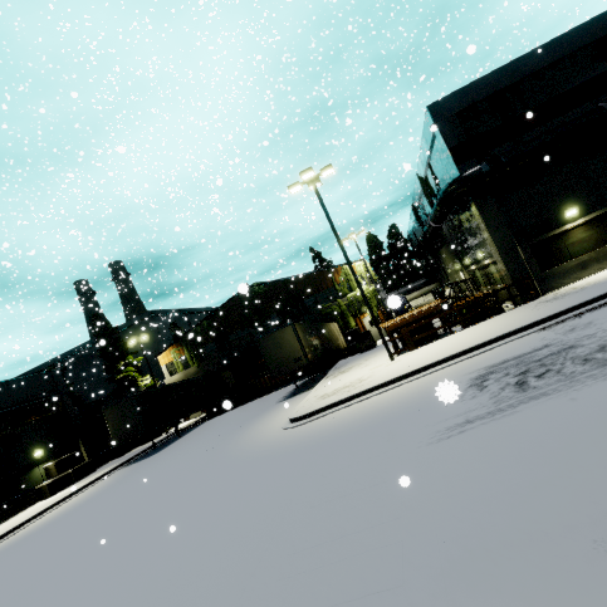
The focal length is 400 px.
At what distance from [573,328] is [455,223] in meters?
16.5

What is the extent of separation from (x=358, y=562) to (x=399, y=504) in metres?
1.26

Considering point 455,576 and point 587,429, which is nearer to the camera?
point 455,576

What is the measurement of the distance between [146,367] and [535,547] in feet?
209

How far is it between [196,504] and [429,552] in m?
8.06

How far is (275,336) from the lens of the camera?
24646 mm

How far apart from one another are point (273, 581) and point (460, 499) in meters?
2.84

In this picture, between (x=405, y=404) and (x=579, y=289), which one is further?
(x=579, y=289)

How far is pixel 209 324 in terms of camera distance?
139 ft

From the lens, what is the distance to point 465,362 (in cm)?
1336

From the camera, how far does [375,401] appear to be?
13.6 metres

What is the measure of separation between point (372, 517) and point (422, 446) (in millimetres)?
2273

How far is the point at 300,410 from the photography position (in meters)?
16.8

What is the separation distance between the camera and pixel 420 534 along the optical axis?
16.7 ft

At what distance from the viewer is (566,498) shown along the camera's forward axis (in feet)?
14.9

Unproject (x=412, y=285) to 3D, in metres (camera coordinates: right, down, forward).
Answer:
(13.21, -2.01, 47.94)

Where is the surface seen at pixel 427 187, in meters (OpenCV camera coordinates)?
(9.08, -8.34, 29.01)

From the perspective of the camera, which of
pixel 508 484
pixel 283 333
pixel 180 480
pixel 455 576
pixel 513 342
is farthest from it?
pixel 283 333

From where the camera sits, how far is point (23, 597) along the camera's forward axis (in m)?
9.78

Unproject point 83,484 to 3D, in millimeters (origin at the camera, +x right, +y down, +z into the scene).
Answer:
(-13347, 11073, 24848)

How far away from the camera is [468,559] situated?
14.0 ft

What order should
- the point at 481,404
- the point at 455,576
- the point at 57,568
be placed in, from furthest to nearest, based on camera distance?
the point at 57,568
the point at 481,404
the point at 455,576

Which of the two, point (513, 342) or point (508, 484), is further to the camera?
point (513, 342)
